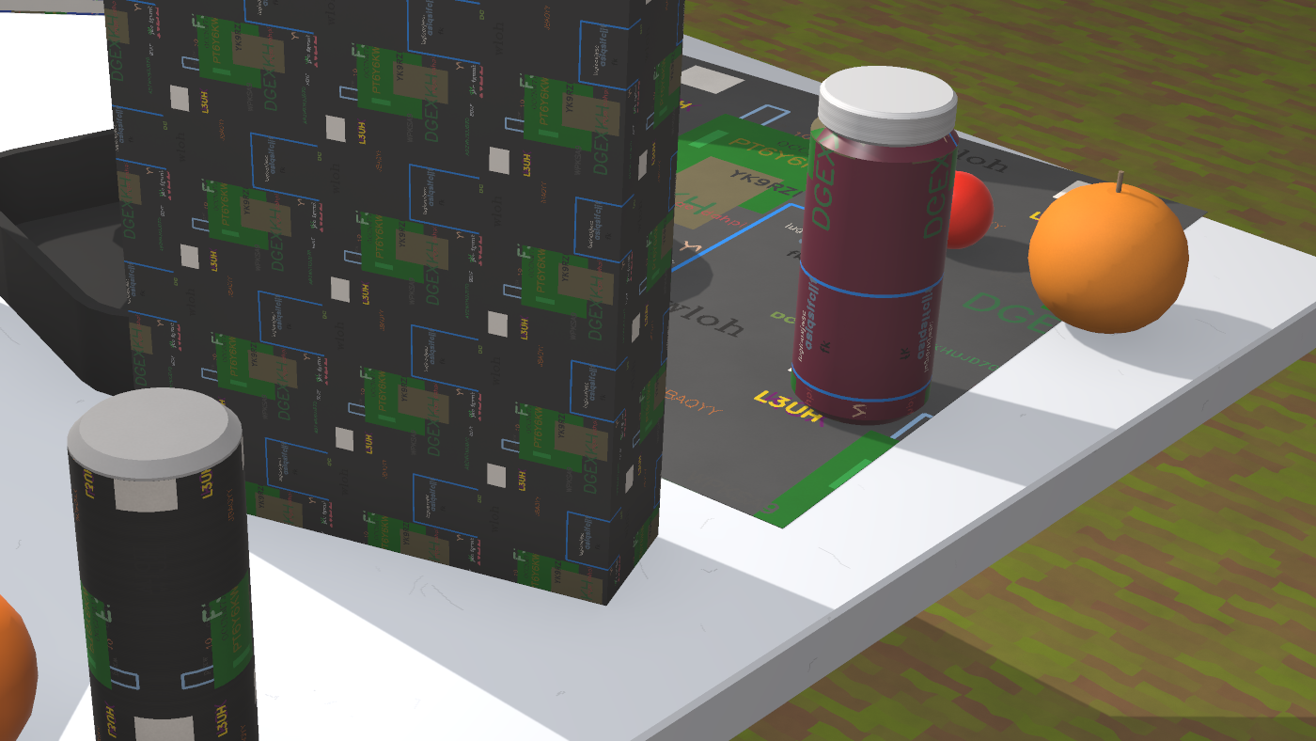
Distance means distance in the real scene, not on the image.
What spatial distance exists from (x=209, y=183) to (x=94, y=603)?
0.192 m

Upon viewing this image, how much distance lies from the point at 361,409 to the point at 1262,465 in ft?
4.978

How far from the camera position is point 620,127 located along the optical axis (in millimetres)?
753

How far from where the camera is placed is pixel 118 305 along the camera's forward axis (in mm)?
1040

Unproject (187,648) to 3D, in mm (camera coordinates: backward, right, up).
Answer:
(-699, -148, -87)

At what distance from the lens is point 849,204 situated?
0.923 metres

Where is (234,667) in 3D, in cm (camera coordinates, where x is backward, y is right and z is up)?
(-71.6, -13.6, -9.5)

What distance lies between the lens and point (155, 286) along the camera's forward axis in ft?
2.812

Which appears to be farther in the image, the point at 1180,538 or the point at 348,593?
the point at 1180,538

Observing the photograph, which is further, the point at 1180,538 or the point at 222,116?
the point at 1180,538

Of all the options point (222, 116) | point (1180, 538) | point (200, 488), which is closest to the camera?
point (200, 488)

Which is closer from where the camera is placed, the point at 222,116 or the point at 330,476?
the point at 222,116

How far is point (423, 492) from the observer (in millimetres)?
854

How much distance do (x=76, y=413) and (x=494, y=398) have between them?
0.765 ft

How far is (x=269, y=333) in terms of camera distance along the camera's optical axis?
0.847 metres

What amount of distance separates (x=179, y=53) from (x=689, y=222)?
400 millimetres

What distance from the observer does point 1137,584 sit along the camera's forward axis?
199.3 cm

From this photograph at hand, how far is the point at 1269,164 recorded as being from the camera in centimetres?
286.6

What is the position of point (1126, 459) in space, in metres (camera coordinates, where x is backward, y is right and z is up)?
(-0.998, 0.210, -0.040)

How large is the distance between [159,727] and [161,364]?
0.203 metres

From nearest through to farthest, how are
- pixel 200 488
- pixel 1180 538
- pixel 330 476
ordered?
1. pixel 200 488
2. pixel 330 476
3. pixel 1180 538

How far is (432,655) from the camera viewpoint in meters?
0.814

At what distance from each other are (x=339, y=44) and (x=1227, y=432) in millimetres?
1626
